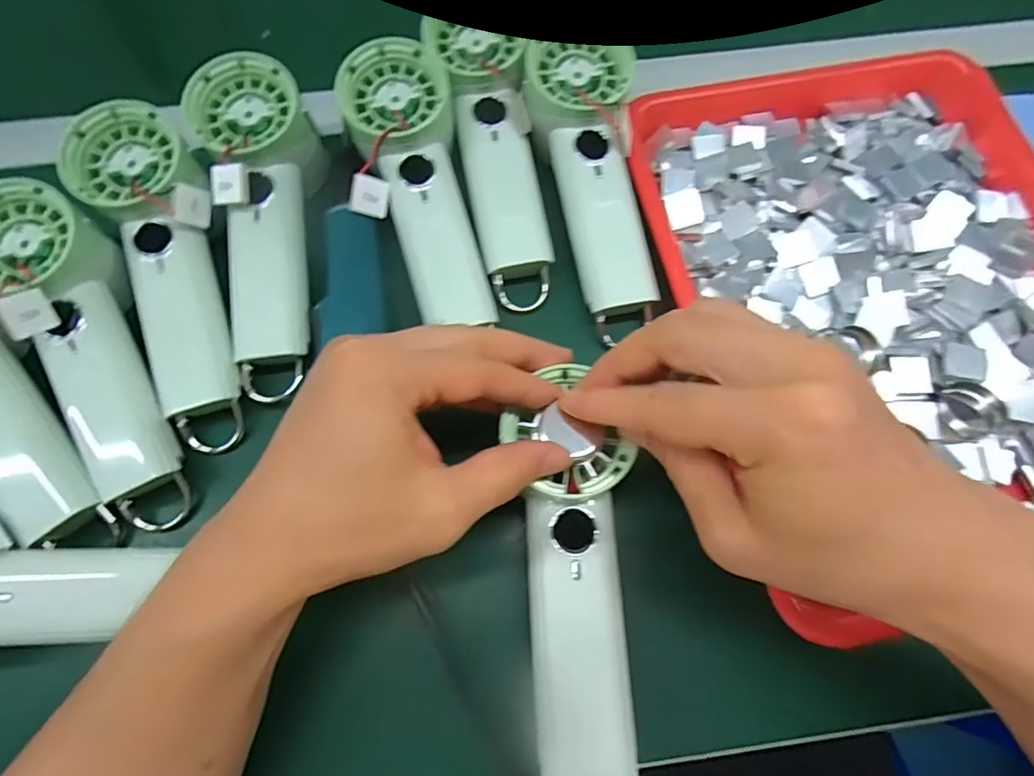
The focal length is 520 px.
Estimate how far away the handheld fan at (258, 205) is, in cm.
30.9
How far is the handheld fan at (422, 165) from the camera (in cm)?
30.7
